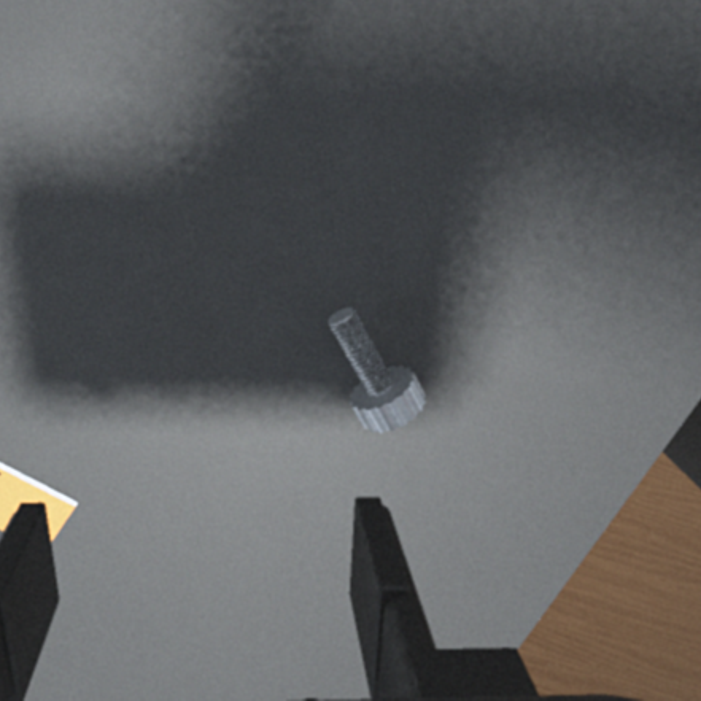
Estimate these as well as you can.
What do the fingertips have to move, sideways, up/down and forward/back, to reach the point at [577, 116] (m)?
Right: 0.091 metres, then up: 0.085 metres, then forward: 0.053 metres

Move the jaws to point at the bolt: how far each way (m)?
Right: 0.045 metres, then up: 0.016 metres

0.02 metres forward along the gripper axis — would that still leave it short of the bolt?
Yep

